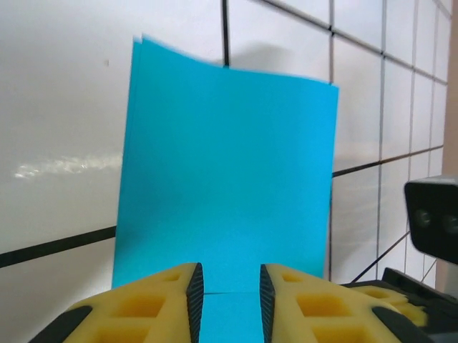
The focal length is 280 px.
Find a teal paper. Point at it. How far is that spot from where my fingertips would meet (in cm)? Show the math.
Where the fingertips would meet: at (231, 276), depth ≈ 9.4 cm
Teal paper: at (230, 146), depth ≈ 12.5 cm
Ahead = object depth − fingertip depth = 12.5 − 9.4 = 3.1 cm
Right of the fingertips ≈ 0.0 cm
Down from the fingertips ≈ -4.6 cm
Distance = √(ahead² + right² + down²) = √(3.1² + 0.0² + (-4.6)²) = 5.5 cm
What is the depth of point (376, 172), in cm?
26.6
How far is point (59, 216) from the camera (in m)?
0.087
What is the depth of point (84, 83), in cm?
8.9
